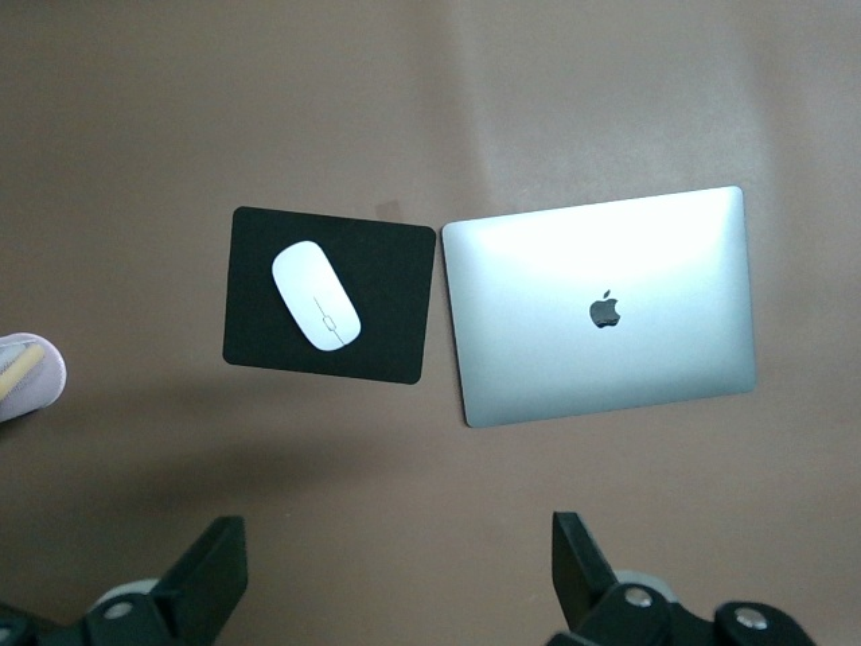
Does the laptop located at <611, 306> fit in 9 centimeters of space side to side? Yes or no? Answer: No.
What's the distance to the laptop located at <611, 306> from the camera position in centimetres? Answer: 52.5
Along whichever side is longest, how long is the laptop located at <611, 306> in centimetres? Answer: 30.1
